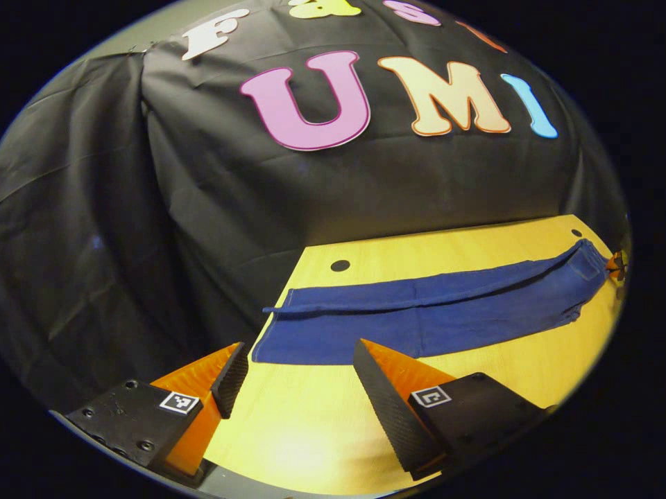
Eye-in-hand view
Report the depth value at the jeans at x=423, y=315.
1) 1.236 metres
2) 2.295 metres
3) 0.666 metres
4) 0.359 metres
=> 4)
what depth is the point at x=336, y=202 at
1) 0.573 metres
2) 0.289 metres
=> 1)
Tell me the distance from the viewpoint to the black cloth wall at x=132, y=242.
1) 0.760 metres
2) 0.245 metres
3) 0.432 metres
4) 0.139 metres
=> 3)
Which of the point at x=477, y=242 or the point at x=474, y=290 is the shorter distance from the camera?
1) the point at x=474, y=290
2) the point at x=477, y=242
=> 1)
